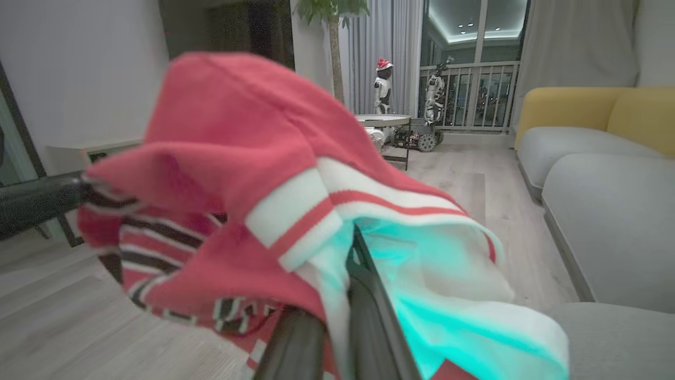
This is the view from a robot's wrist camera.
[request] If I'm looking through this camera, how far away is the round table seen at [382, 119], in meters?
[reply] 2.248 meters
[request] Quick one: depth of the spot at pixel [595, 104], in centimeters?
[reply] 203.1 centimeters
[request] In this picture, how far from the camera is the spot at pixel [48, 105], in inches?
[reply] 45.6 inches
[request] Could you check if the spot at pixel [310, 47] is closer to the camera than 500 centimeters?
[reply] yep
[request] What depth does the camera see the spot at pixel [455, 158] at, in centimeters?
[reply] 270.4 centimeters
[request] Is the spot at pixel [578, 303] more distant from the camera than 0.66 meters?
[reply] nope
